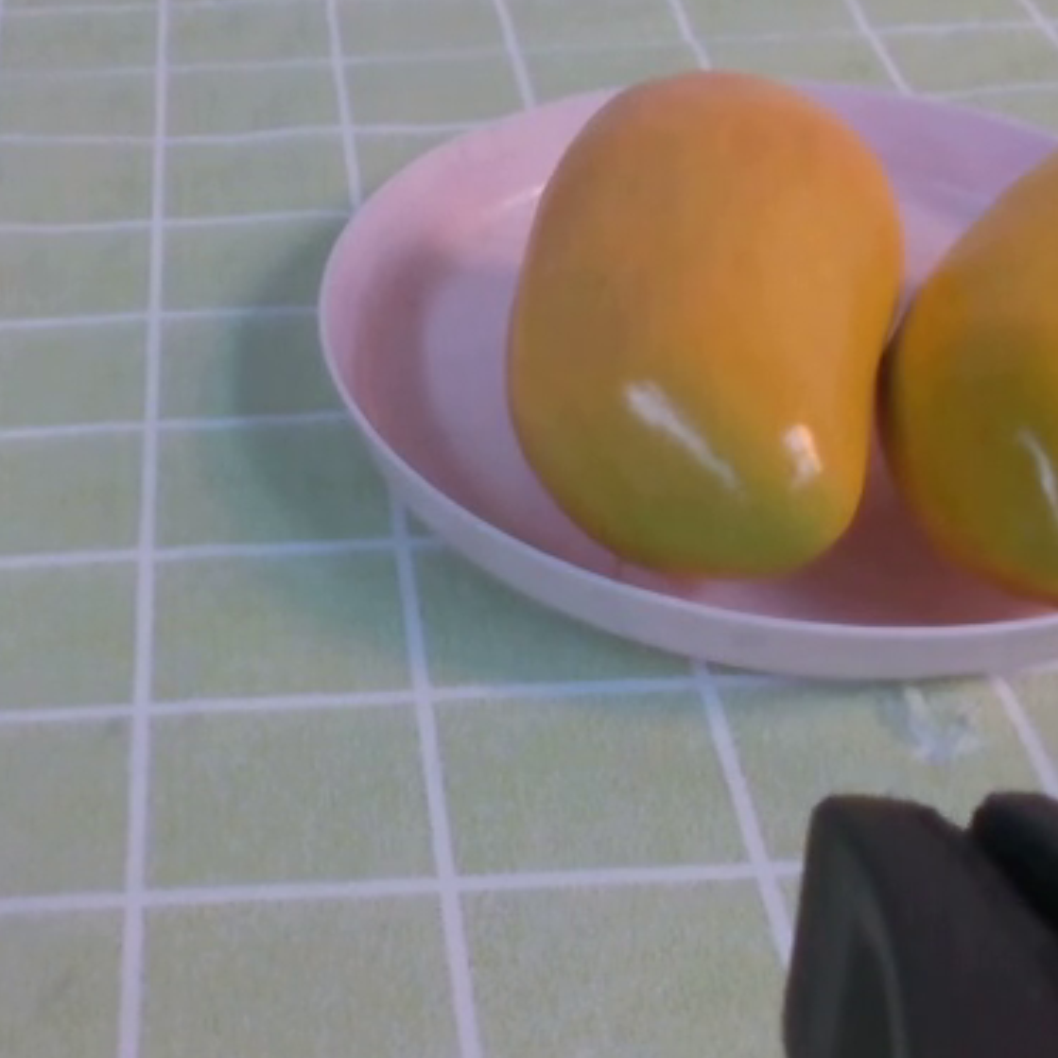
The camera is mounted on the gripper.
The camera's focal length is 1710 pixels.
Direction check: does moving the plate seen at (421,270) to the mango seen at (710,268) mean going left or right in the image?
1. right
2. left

1.

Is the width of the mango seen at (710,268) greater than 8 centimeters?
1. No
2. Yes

1.

